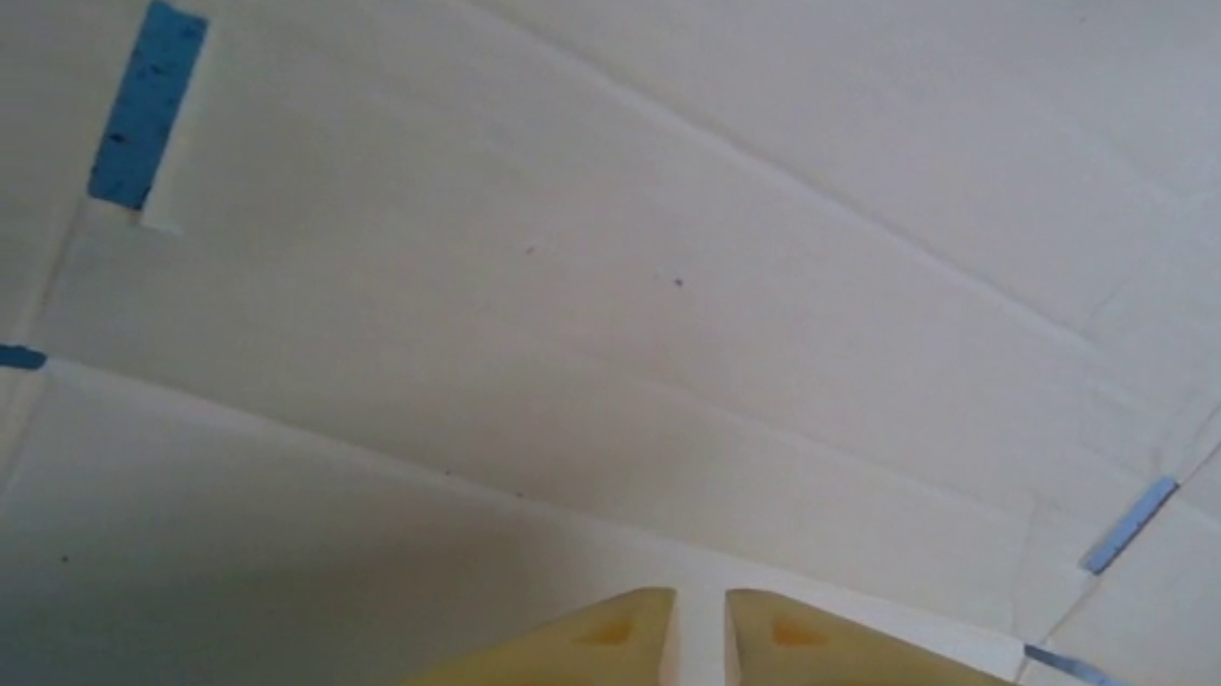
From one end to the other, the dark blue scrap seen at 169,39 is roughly 2 cm.
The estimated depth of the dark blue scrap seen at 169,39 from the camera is 7 cm.
